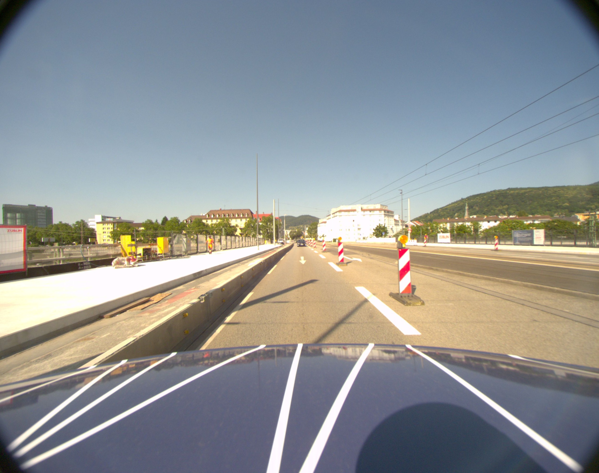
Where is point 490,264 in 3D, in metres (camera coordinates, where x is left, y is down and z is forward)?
(-8.71, 1.17, 9.64)

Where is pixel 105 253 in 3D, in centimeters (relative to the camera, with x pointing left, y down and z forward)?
(1057, 78, 1142)

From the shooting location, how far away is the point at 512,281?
6.11m

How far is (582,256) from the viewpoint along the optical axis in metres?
15.8

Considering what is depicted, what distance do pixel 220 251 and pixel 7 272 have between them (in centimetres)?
1680

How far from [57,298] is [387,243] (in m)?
48.9

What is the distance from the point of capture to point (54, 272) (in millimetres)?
9025

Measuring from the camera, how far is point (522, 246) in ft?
82.3

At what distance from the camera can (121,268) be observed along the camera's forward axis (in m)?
10.0

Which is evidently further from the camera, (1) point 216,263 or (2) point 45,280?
(1) point 216,263

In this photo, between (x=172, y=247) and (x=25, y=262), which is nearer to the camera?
(x=25, y=262)

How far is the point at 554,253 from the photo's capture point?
18615mm

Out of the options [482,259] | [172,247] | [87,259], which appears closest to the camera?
[87,259]

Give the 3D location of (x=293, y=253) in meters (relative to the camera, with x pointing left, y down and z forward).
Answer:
(0.75, 1.54, 22.73)

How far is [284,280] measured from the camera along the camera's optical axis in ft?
26.4

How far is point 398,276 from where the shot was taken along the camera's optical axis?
816cm

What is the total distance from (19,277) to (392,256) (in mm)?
18024

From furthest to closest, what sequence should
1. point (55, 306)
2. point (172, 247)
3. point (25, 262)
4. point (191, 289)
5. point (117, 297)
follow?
point (172, 247) → point (25, 262) → point (191, 289) → point (117, 297) → point (55, 306)

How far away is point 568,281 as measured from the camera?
6.05 metres

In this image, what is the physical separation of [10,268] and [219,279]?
727 centimetres

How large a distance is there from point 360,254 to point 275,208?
29.8 m

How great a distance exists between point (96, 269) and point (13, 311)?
24.8ft
